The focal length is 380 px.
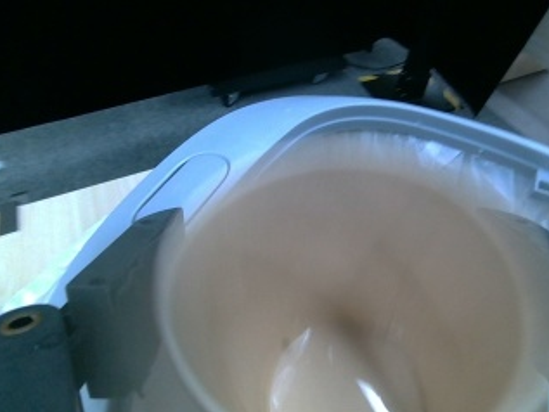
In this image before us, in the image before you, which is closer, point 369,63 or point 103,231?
point 103,231

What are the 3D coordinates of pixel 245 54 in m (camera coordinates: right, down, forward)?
(-0.111, -0.582, 1.449)

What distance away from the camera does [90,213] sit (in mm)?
445

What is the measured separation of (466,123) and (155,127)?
1.49m

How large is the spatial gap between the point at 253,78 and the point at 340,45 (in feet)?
1.34

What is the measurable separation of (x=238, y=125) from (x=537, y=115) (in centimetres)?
195.1

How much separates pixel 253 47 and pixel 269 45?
66 mm

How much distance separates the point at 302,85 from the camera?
5.583ft

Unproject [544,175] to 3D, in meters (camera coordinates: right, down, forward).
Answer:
(0.109, -0.012, 0.145)

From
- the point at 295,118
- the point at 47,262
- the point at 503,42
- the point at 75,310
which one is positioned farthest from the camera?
the point at 503,42

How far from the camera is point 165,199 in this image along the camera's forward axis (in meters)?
0.13

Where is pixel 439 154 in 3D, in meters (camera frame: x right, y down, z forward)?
(0.075, -0.023, 0.167)

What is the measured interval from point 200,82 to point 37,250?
117.2cm

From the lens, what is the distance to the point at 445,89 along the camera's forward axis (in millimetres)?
1503

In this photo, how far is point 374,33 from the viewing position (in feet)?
5.38

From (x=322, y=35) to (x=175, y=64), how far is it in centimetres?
60.9

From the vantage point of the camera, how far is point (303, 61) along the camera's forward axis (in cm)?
159.6

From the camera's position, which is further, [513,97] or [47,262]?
[513,97]

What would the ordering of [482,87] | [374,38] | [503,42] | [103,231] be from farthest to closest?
[374,38] > [482,87] > [503,42] > [103,231]

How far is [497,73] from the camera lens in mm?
1199

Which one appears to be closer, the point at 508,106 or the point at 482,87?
the point at 482,87

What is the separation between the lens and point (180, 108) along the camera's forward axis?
5.190 ft

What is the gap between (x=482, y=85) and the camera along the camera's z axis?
1.28 m
